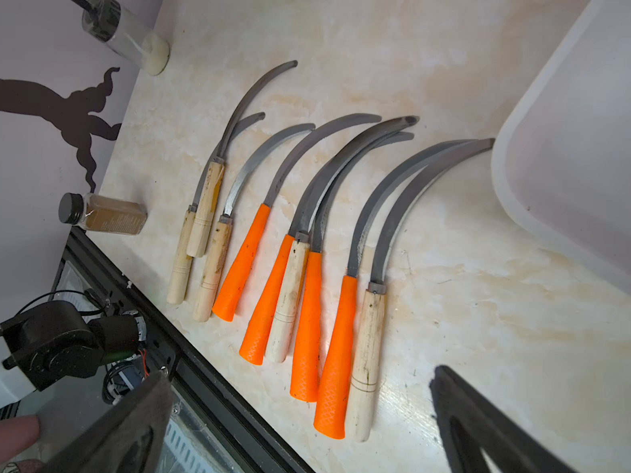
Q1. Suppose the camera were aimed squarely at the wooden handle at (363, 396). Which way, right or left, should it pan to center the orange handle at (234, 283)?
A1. Left.

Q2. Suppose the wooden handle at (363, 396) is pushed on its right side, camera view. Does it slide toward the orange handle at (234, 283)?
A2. Yes.

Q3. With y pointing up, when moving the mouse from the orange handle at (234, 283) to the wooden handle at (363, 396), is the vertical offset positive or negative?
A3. Negative.

